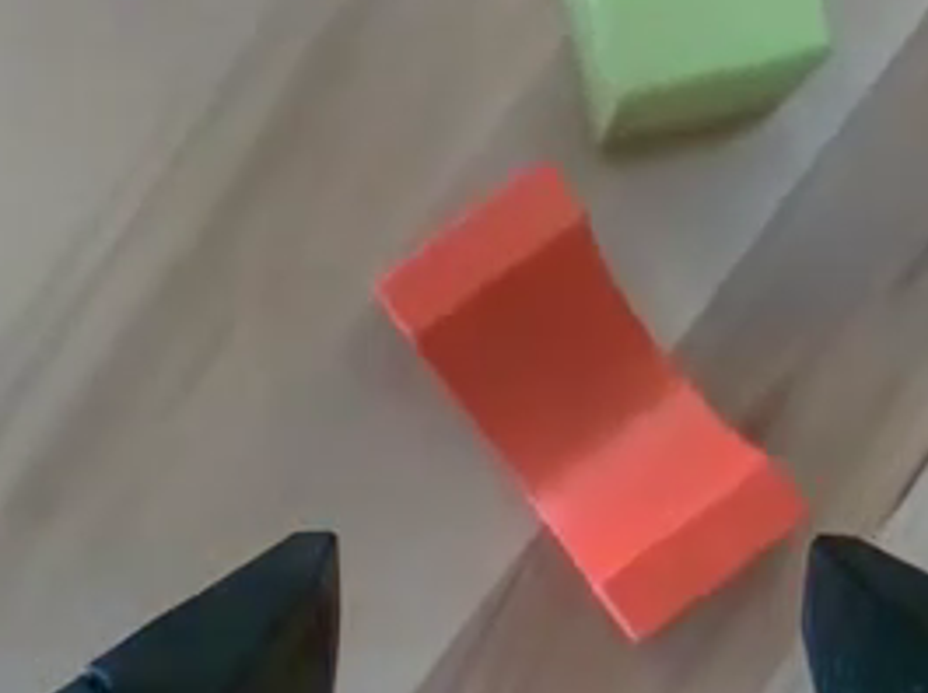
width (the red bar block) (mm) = 28
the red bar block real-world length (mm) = 61
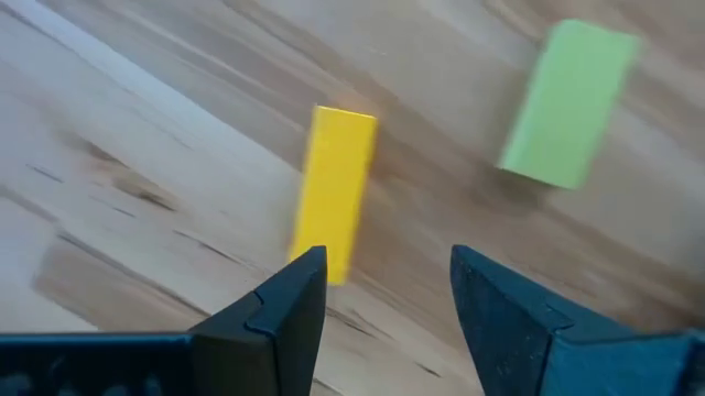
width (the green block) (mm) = 33
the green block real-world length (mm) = 61
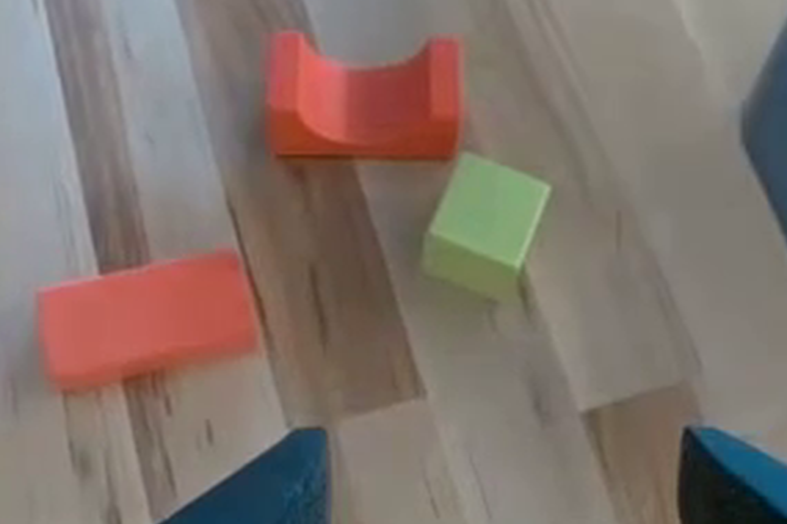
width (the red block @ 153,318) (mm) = 31
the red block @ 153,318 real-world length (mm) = 62
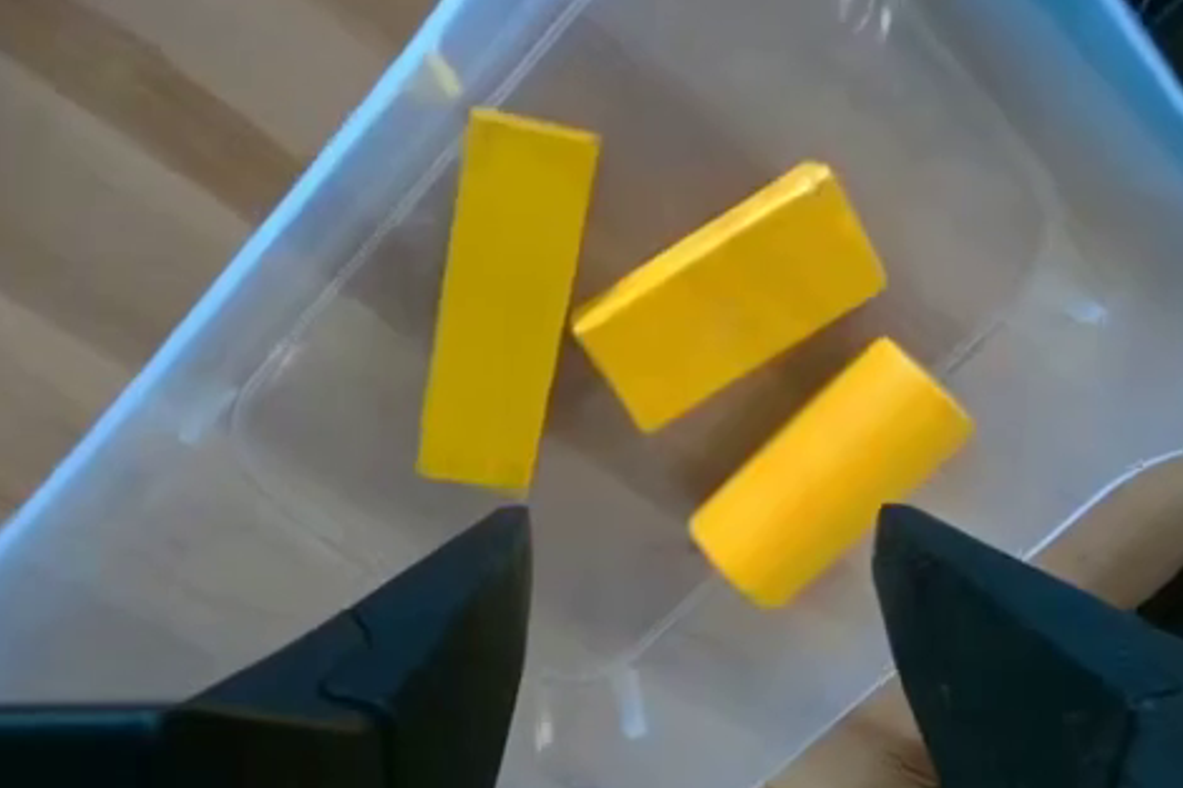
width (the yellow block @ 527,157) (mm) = 24
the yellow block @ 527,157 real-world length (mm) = 75
